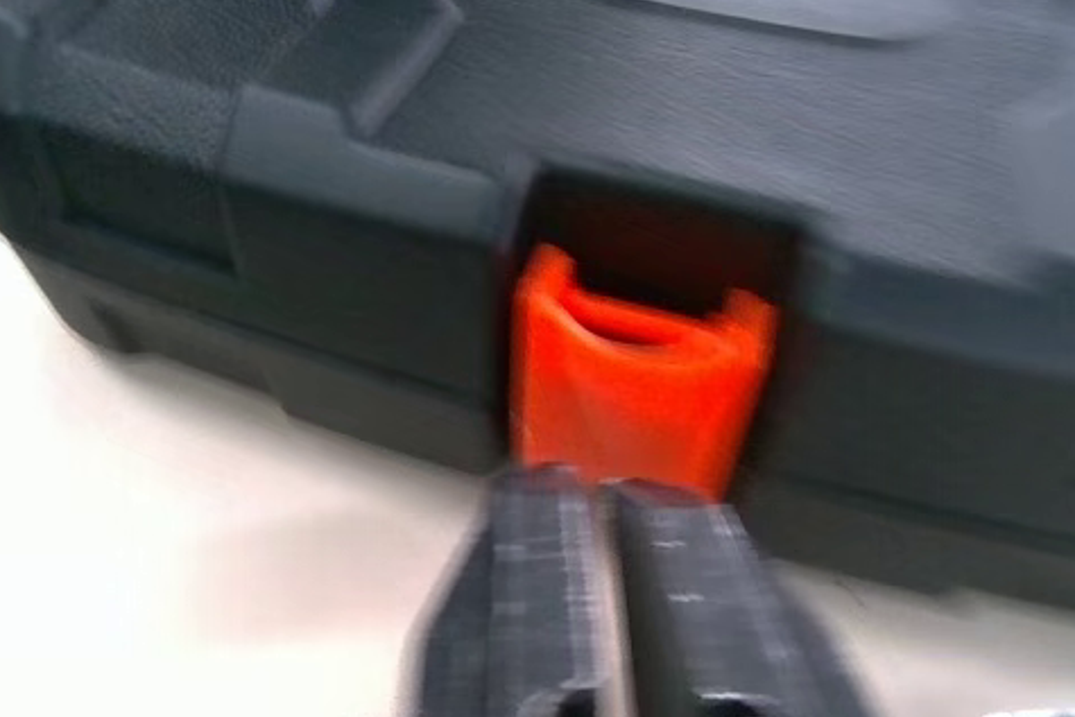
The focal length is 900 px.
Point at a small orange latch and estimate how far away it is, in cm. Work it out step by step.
Pixel: (623, 387)
Edge pixels: (515, 351), (753, 405)
Size in pixels = sqrt((753 - 515)**2 + (405 - 351)**2) = 244 px
Real size ~ 3.0 cm
Distance from the camera = focal length * real size / size in pixels = 900 * 3.0 / 244 = 11.1 cm
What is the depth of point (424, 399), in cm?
13.0
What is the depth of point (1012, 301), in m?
0.095
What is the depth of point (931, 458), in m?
0.108
